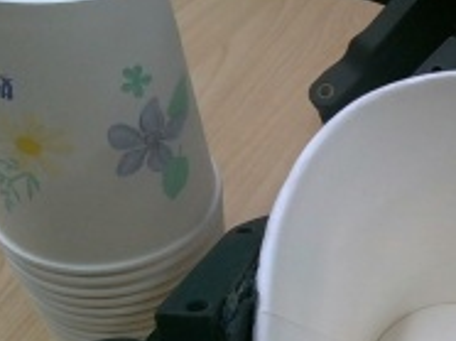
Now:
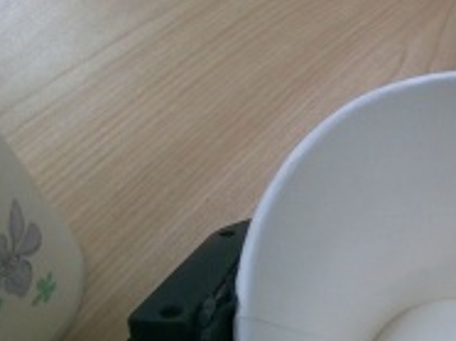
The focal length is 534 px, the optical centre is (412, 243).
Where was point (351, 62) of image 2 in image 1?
out of view
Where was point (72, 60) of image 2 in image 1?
out of view
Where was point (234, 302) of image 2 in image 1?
on the gripper
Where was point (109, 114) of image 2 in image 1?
out of view
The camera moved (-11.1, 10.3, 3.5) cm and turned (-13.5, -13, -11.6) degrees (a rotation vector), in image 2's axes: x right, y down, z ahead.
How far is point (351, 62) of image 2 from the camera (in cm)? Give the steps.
Match in image 1: out of view, so can't triangulate
Depth by eye ~ 19.4 cm
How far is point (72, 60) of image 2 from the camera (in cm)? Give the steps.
Match in image 1: out of view, so can't triangulate
Depth by eye ~ 18.1 cm
